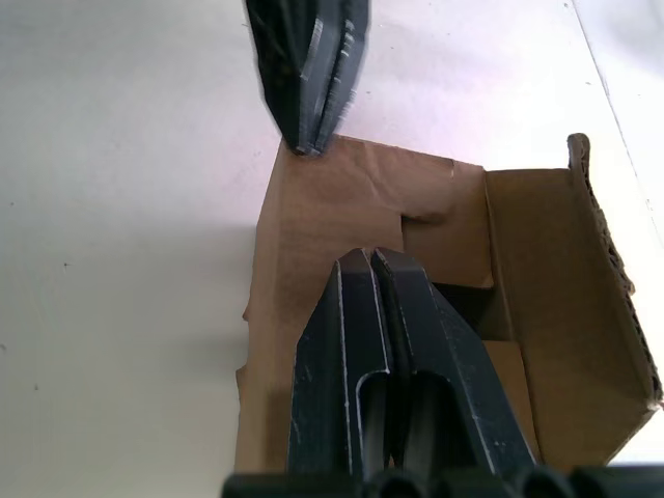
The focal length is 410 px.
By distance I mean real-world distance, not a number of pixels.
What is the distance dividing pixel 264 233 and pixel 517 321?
80 millimetres

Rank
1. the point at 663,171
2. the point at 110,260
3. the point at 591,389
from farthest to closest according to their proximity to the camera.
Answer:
the point at 663,171
the point at 110,260
the point at 591,389

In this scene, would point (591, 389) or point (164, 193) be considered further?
point (164, 193)

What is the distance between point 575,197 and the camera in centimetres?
10.7

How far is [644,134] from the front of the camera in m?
0.264

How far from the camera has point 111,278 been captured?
5.18 inches

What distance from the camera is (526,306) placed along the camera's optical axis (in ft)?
0.365

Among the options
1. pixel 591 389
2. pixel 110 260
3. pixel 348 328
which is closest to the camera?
pixel 348 328

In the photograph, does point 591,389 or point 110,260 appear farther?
point 110,260

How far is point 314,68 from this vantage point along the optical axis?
9.5cm

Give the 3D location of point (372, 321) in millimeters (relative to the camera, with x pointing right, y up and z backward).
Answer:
(7, -12, -66)

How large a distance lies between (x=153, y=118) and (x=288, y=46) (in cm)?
8.6

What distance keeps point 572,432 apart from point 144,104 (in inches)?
6.88

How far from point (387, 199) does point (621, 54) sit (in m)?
0.292

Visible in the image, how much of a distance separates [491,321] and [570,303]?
0.071 ft

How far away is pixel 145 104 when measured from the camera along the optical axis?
0.157 metres

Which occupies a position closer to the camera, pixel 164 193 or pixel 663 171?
pixel 164 193

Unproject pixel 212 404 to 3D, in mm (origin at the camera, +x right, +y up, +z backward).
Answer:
(-38, -50, -127)

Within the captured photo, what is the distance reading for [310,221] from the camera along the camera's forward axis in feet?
0.345

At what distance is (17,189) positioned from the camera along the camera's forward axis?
0.131m

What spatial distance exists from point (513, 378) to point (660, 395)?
3.2 centimetres

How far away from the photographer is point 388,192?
115 mm

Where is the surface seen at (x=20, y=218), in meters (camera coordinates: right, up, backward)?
(-0.100, 0.009, -0.128)
